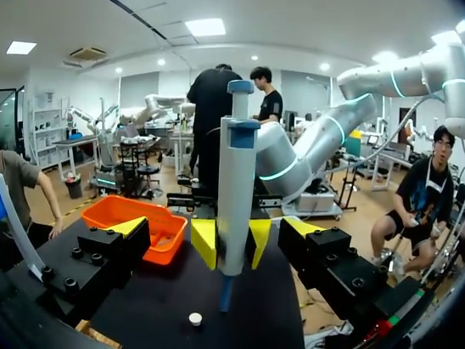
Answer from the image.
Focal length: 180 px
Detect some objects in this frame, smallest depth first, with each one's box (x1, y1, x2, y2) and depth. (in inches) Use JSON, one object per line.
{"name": "orange plastic bin", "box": [82, 195, 188, 265], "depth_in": 19.2}
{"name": "black trash can", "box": [64, 178, 83, 200], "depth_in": 77.0}
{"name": "black office chair", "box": [137, 165, 163, 200], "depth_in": 89.6}
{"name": "computer monitor", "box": [125, 123, 138, 138], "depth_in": 92.0}

